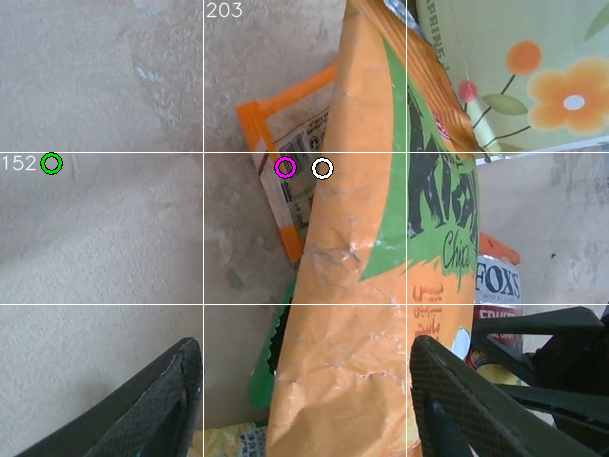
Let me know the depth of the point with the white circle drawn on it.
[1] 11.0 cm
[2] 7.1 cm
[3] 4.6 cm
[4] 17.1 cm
[1] 11.0 cm
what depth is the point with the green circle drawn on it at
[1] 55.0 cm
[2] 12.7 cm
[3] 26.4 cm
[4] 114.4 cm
[2] 12.7 cm
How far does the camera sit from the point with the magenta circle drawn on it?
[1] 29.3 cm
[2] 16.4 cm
[2] 16.4 cm
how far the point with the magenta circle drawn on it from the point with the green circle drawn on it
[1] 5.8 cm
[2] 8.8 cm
[2] 8.8 cm
